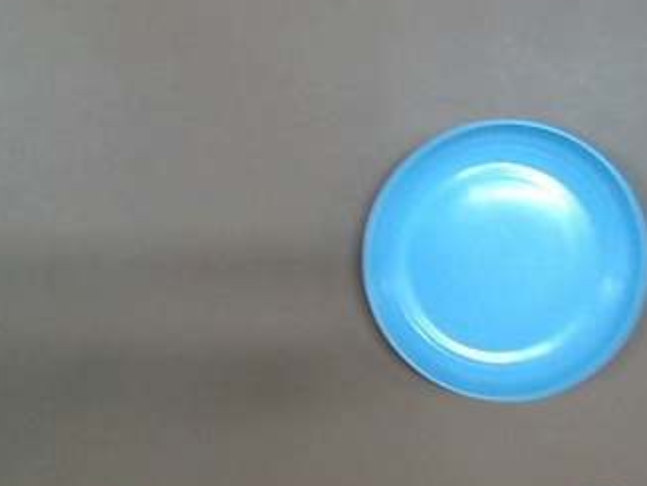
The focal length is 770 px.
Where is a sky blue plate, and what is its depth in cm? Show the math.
Position in the image: (505, 252)
Opposite edges: (507, 121), (507, 399)
Apparent span = 399 − 121 = 278 px
Real span ≈ 19.6 cm
Depth = focal length × real span ÷ apparent span = 770 × 19.6 ÷ 278 = 54.3 cm
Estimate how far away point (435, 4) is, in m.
0.547
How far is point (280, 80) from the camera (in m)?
0.554
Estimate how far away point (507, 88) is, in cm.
55.0
